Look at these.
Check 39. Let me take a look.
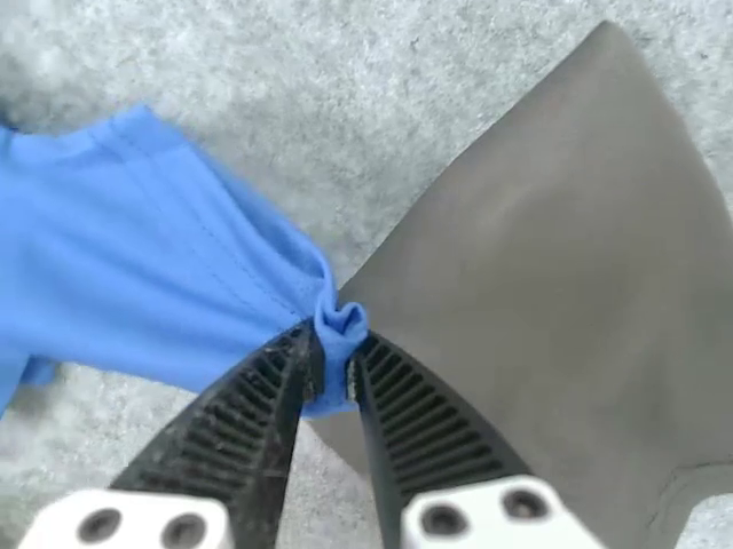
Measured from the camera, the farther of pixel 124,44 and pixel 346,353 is pixel 124,44.
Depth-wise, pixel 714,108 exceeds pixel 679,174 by 3.1 cm.
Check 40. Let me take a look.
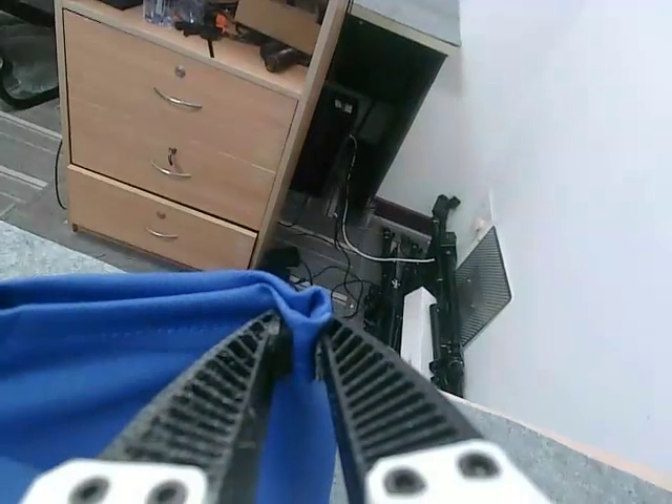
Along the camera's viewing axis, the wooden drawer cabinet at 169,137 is 105.3 cm out.
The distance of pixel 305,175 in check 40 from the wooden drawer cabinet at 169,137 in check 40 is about 63.3 cm.
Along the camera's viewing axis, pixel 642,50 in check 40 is 96.4 cm out.
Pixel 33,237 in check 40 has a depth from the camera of 38.3 cm.
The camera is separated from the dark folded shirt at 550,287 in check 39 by 17.3 cm.
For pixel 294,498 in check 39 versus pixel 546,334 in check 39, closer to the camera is pixel 546,334 in check 39.
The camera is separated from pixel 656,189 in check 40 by 78.8 cm.
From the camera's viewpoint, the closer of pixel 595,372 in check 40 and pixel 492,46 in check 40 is pixel 595,372 in check 40.
